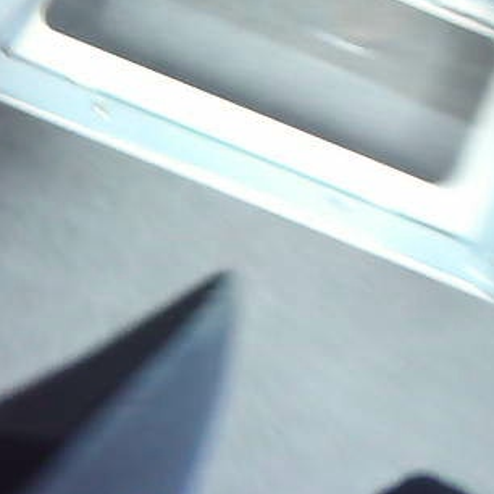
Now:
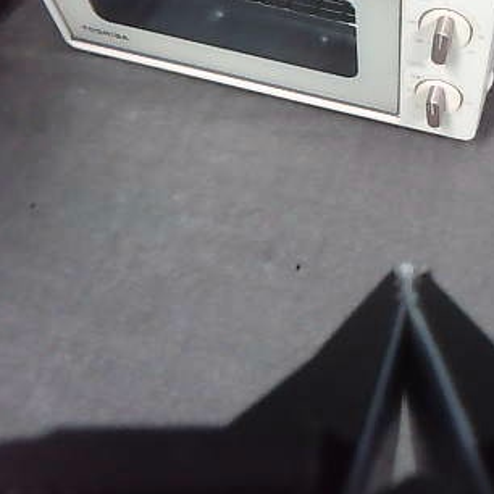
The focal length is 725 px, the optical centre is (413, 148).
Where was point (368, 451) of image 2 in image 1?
on the gripper
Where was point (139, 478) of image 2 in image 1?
on the gripper
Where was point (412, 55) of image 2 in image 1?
out of view
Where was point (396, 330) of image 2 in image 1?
on the gripper
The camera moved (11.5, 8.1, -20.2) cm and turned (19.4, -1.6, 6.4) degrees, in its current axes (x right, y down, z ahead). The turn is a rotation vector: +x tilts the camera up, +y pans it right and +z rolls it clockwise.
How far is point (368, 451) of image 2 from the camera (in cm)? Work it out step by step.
In image 1: it moves with the camera, so can't triangulate
Depth by eye ≈ 8.5 cm
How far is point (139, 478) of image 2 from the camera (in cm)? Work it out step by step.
In image 1: it moves with the camera, so can't triangulate
Depth by eye ≈ 5.3 cm
